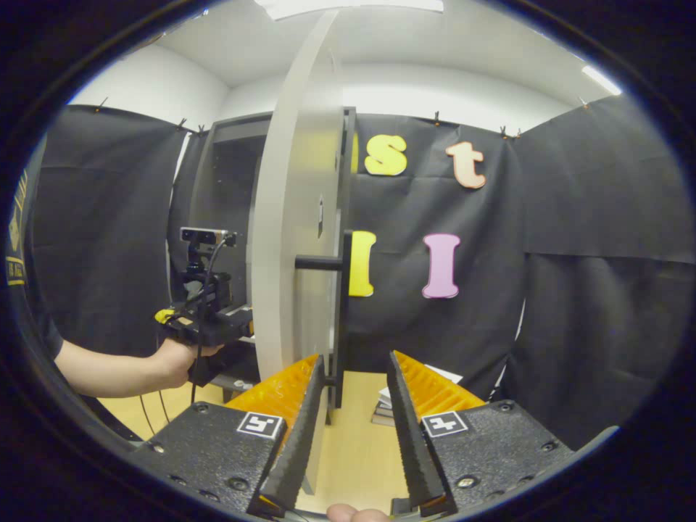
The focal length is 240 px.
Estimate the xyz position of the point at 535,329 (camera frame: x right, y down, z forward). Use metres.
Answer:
(0.759, 0.308, 0.670)

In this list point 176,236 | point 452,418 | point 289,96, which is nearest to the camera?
point 452,418

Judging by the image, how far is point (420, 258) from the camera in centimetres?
85.4

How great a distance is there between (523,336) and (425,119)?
3.947 ft

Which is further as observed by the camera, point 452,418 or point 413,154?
point 413,154

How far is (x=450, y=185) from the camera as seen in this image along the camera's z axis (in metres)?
0.855

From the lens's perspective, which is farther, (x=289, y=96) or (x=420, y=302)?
(x=420, y=302)

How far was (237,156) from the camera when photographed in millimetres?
594

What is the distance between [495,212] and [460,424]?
1008 millimetres

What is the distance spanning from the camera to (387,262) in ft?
2.827

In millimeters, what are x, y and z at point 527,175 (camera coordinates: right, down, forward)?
(801, -442, 740)

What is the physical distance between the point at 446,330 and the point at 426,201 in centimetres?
59.9

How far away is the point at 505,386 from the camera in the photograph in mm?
740

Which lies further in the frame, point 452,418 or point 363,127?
point 363,127

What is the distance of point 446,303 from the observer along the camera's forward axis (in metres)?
0.836

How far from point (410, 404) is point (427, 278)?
817 mm

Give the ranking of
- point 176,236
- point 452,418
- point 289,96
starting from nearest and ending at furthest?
point 452,418
point 289,96
point 176,236

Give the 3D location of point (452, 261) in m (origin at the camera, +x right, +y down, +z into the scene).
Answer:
(0.408, 0.000, 0.837)

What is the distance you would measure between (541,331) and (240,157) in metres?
1.288

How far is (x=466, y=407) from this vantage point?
70 millimetres

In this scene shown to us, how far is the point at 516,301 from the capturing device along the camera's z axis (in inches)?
31.01

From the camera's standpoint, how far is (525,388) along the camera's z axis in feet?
1.982

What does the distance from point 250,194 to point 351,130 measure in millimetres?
421
